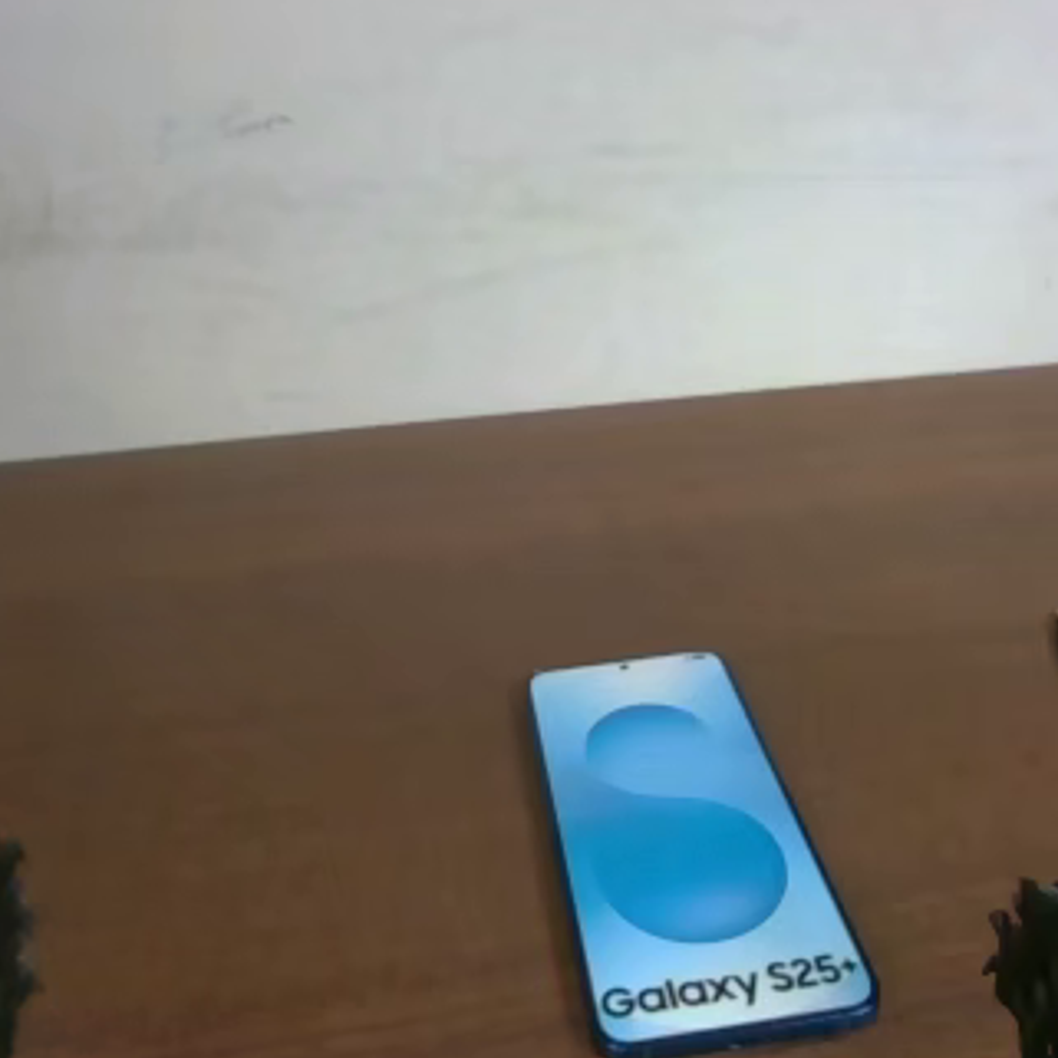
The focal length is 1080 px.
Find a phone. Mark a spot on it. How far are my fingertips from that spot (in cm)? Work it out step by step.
Where the fingertips would meet: at (524, 928), depth ≈ 9.5 cm
Phone: at (720, 954), depth ≈ 29.5 cm
Forward = object depth - fingertip depth = 29.5 - 9.5 = 20.0 cm
Right of the fingertips ≈ 5.2 cm
Down from the fingertips ≈ 7.8 cm
Total distance = sqrt(forward^2 + right^2 + down^2) = sqrt(20.0^2 + 5.2^2 + 7.8^2) = 22.1 cm
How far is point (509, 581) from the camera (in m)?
0.469
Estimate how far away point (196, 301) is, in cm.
58.3
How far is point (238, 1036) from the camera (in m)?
0.280
